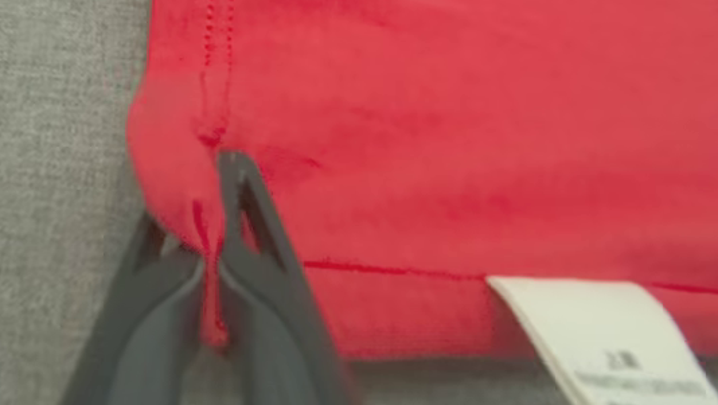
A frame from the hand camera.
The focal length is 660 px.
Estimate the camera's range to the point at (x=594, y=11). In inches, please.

7.9

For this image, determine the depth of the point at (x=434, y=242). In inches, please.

5.4

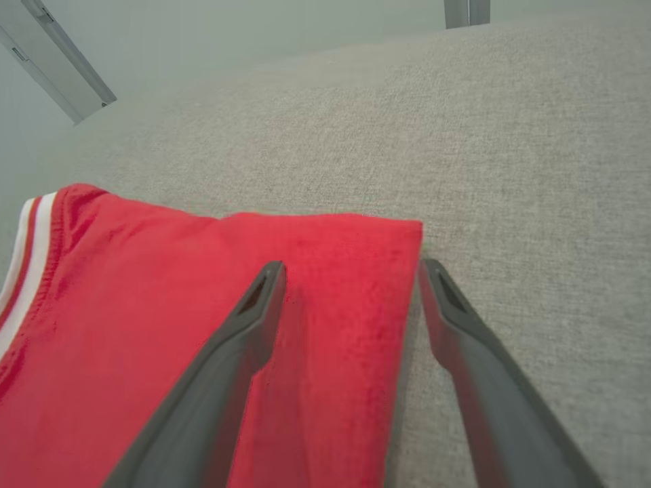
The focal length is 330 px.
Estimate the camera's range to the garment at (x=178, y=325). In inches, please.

5.2

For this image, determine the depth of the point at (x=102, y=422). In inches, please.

4.7

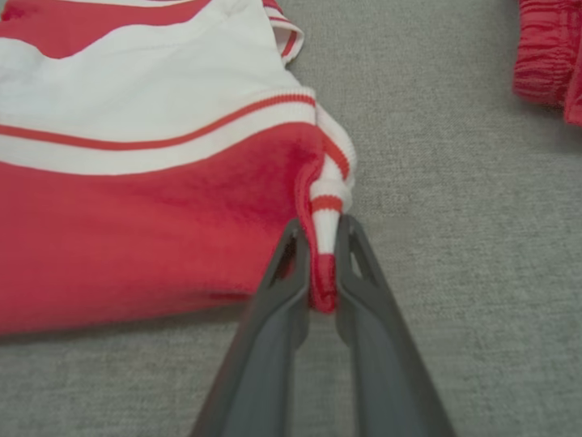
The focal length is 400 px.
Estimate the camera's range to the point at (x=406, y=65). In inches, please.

7.2

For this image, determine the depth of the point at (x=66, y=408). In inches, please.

4.3

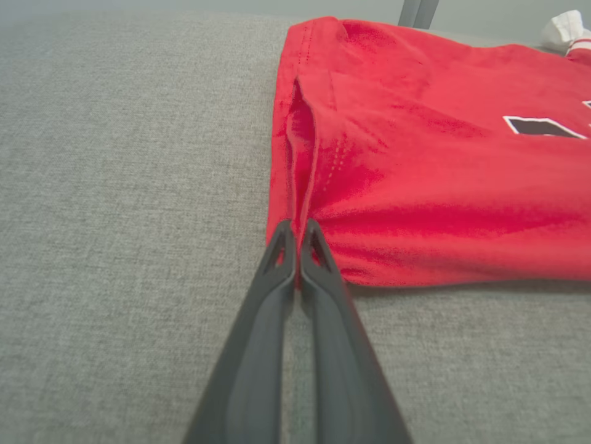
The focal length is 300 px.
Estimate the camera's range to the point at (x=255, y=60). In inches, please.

8.5

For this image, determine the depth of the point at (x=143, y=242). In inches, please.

4.8

